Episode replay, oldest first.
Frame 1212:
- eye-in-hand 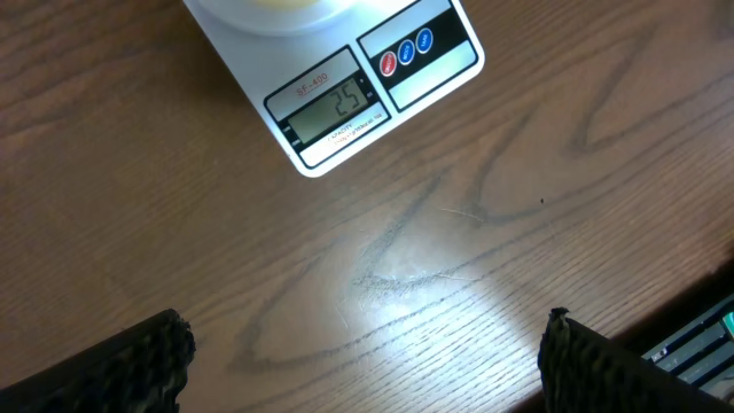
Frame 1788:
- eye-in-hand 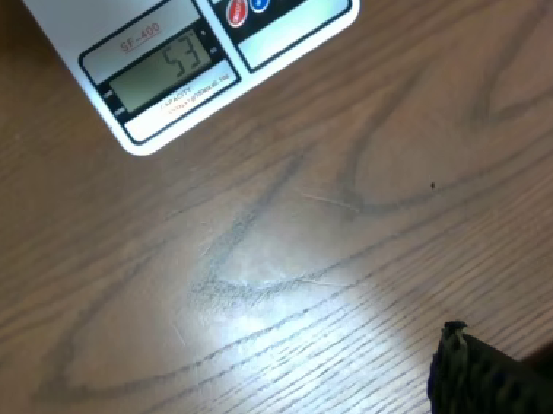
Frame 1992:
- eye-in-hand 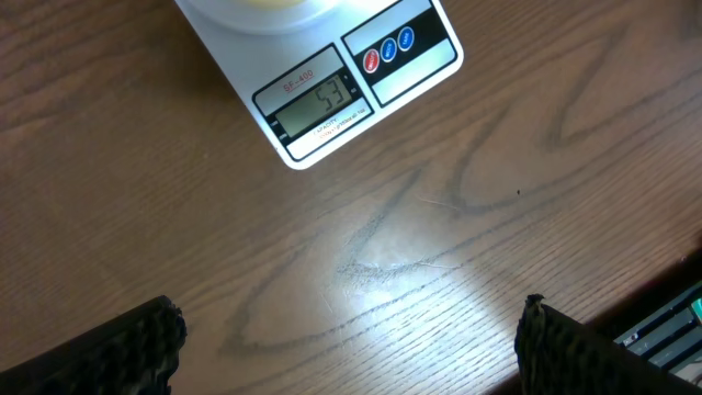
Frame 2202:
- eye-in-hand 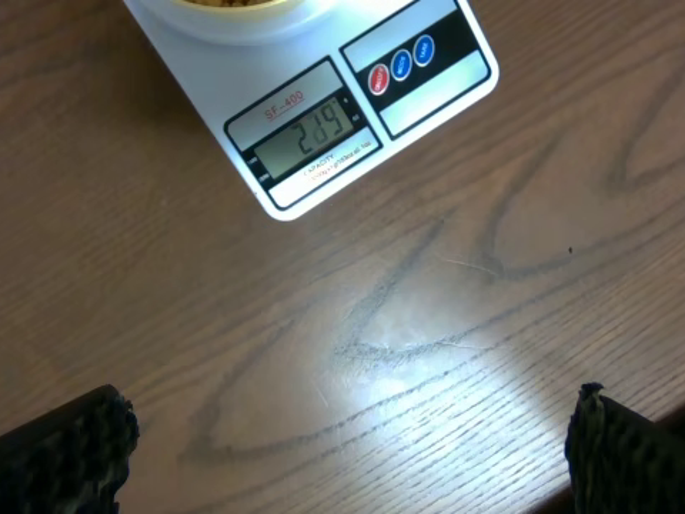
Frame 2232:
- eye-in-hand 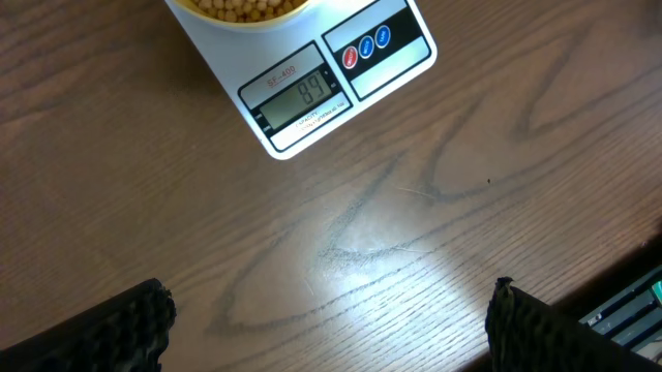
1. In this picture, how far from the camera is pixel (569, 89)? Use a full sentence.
From the viewpoint of this photo, pixel (569, 89) is 11 inches away.
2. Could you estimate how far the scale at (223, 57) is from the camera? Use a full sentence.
From the viewpoint of this photo, the scale at (223, 57) is 9 inches away.
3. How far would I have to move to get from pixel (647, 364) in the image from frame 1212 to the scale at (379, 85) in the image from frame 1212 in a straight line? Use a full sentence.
The direct distance between pixel (647, 364) in the image from frame 1212 and the scale at (379, 85) in the image from frame 1212 works out to 9 inches.
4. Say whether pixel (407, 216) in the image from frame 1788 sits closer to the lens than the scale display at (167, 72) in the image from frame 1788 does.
No
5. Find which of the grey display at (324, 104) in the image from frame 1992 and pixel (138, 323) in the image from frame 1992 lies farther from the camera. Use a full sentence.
Comparing the grey display at (324, 104) in the image from frame 1992 with pixel (138, 323) in the image from frame 1992, the object at greater depth is the grey display at (324, 104) in the image from frame 1992.
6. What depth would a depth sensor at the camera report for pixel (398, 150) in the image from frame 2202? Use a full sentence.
The estimated depth of pixel (398, 150) in the image from frame 2202 from the camera is 11 inches.
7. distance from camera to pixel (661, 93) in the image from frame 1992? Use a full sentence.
Along the camera's viewing axis, pixel (661, 93) in the image from frame 1992 is 11 inches out.
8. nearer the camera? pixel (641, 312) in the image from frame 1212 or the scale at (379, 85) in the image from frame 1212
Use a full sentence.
In the comparison between pixel (641, 312) in the image from frame 1212 and the scale at (379, 85) in the image from frame 1212, the closer to the camera is the scale at (379, 85) in the image from frame 1212.
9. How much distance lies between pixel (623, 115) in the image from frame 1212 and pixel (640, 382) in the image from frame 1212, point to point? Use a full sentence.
The Euclidean distance from pixel (623, 115) in the image from frame 1212 to pixel (640, 382) in the image from frame 1212 measures 11 inches.
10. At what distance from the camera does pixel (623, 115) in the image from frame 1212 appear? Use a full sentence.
Pixel (623, 115) in the image from frame 1212 is at a depth of 11 inches.
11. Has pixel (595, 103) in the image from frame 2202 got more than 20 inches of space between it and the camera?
No
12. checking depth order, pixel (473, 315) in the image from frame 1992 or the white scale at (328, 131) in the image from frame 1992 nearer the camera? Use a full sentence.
Of pixel (473, 315) in the image from frame 1992 and the white scale at (328, 131) in the image from frame 1992, the shallower in depth is the white scale at (328, 131) in the image from frame 1992.
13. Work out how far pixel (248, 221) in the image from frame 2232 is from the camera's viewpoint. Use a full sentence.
As far as I can tell, pixel (248, 221) in the image from frame 2232 is 11 inches from the camera.
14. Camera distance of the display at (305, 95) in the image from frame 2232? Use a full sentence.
Measured from the camera, the display at (305, 95) in the image from frame 2232 is 10 inches away.
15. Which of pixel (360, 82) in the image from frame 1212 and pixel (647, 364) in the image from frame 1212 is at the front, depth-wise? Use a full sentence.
Depth-wise, of pixel (360, 82) in the image from frame 1212 and pixel (647, 364) in the image from frame 1212, the nearer is pixel (647, 364) in the image from frame 1212.
